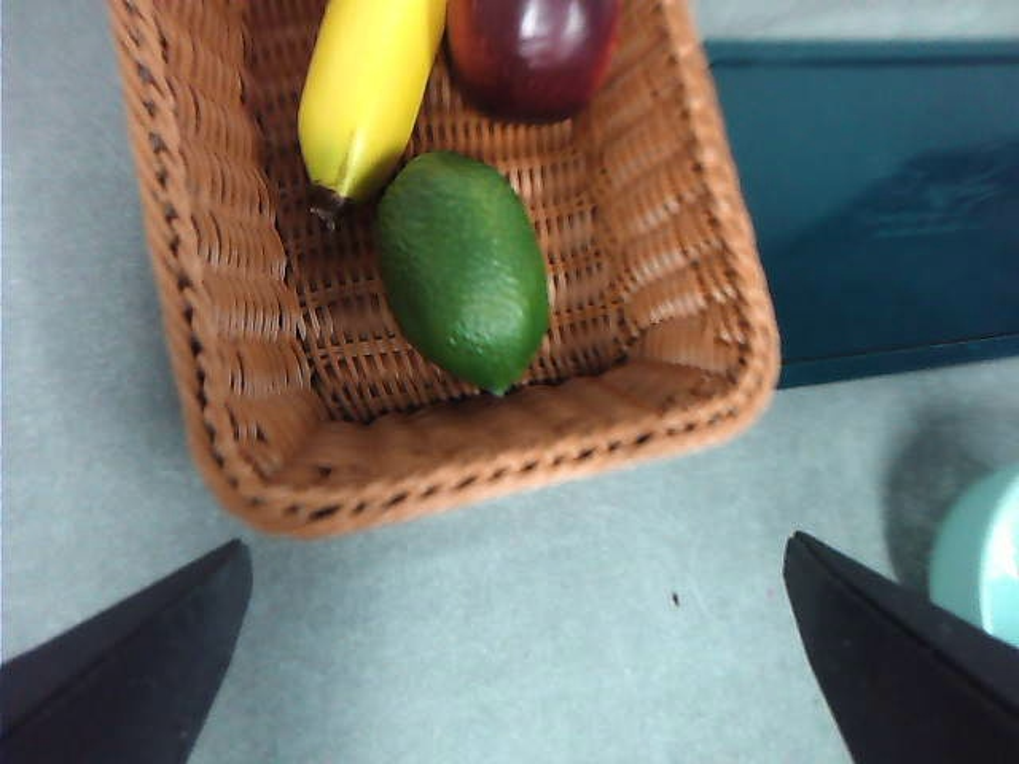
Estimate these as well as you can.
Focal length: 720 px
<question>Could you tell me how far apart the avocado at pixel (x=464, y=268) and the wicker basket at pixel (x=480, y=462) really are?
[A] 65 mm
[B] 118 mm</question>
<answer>A</answer>
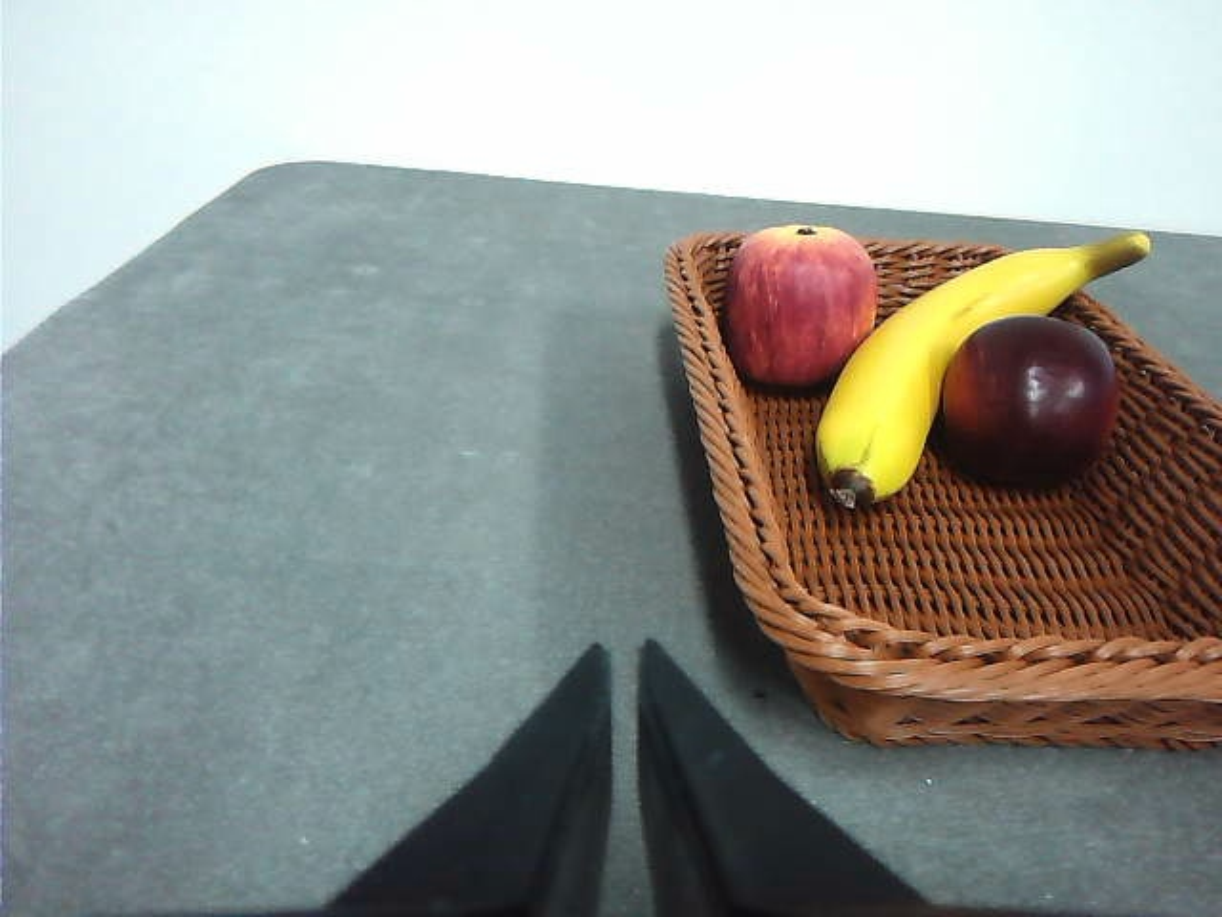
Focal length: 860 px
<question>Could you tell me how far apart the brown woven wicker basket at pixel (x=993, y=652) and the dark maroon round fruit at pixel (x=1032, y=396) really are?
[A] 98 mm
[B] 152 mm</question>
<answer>B</answer>
